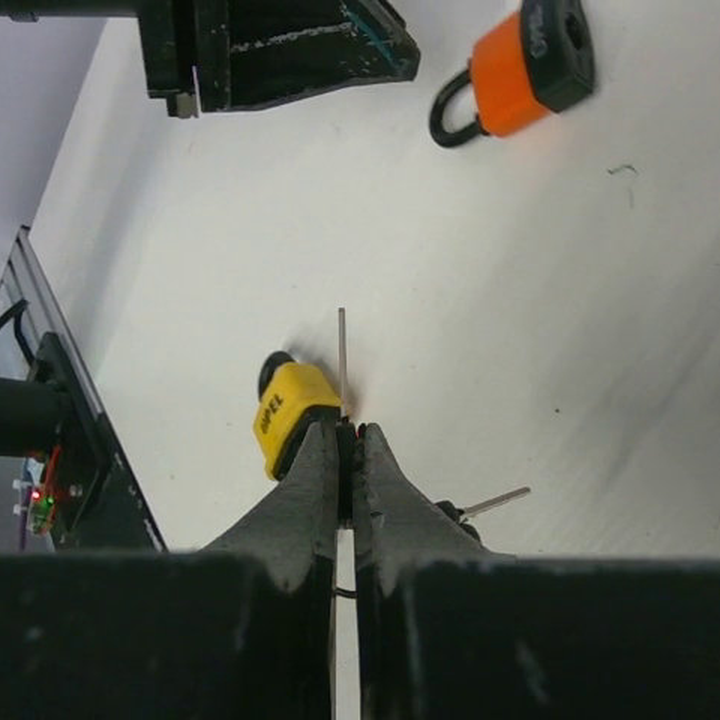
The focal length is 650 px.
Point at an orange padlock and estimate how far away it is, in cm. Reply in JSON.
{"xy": [528, 74], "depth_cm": 23.8}
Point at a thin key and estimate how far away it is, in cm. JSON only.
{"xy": [492, 503], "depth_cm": 24.3}
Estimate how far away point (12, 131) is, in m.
0.683
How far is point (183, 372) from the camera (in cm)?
42.3
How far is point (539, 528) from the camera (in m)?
0.228
